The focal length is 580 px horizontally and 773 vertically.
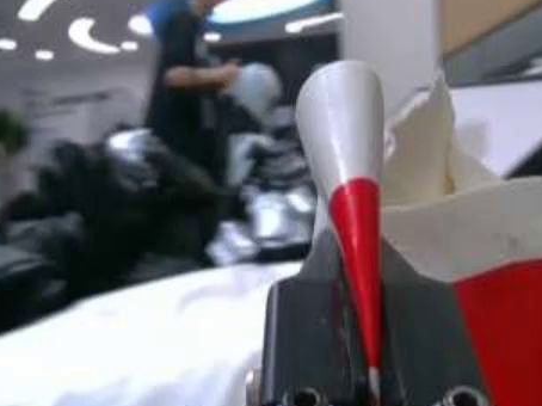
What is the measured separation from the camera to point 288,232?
963 millimetres

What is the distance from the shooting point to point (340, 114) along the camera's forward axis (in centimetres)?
14.2

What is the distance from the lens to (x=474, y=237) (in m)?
0.164

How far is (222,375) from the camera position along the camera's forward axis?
0.470 metres

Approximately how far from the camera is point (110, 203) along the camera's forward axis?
103.0 centimetres

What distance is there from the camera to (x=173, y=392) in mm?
455

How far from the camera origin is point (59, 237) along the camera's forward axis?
0.943 metres

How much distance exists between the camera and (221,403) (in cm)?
45.2

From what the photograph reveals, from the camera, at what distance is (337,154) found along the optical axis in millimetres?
137
